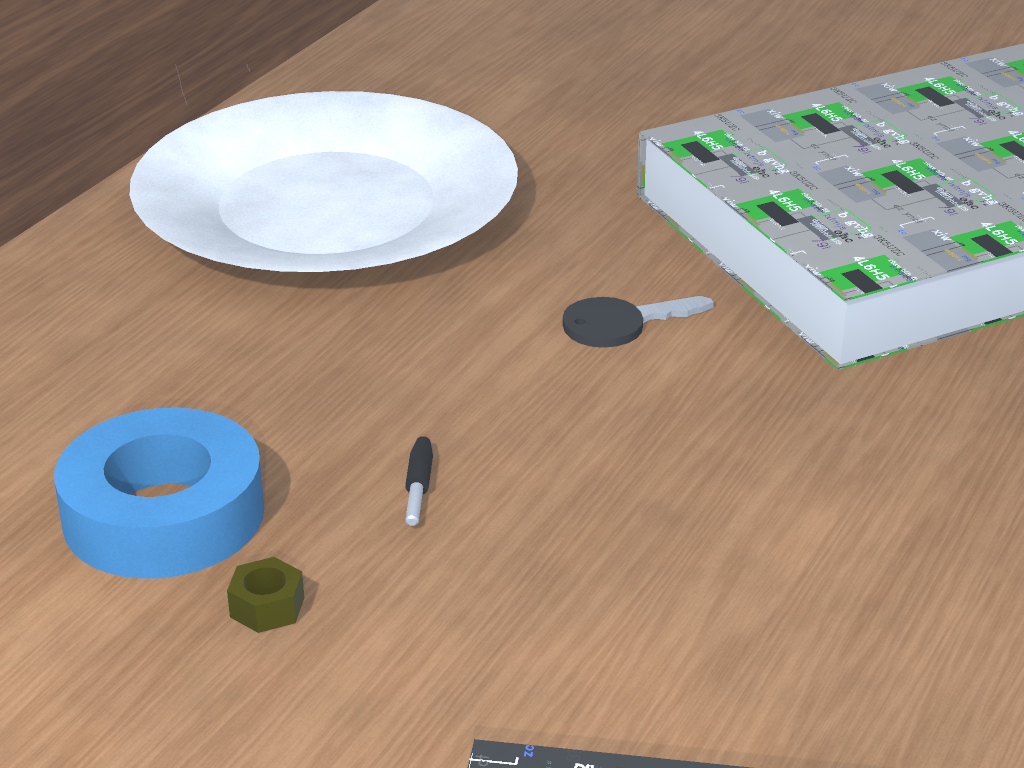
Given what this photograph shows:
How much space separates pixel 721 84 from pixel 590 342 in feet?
0.725

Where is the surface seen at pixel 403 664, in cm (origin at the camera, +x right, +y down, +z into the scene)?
(-3.0, 7.8, 54.5)

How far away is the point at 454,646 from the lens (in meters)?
0.551

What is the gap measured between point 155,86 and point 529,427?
530 mm

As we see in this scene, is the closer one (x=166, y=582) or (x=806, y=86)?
(x=166, y=582)

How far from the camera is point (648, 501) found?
1.990 feet

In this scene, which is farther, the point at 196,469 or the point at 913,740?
the point at 196,469

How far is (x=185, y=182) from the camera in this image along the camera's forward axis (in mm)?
760

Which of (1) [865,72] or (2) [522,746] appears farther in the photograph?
(1) [865,72]

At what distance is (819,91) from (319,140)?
0.202 m

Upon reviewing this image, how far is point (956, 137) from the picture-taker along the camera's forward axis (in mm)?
750

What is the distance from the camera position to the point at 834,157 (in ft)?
2.417

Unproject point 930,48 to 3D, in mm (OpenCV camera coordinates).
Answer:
(189, -151, 887)

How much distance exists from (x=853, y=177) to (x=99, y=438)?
0.294 metres

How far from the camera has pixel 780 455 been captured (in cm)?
62.7

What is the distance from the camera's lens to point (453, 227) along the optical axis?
72.5 centimetres

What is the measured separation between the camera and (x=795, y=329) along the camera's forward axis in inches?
27.06

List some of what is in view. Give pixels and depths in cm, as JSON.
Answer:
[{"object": "key", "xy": [622, 318], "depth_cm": 68.9}]
